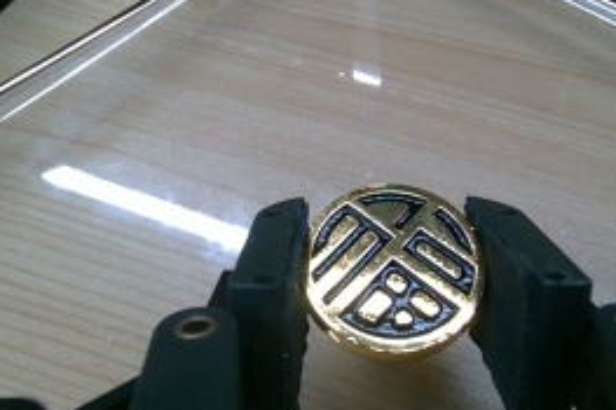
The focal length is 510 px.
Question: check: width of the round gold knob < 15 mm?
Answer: No.

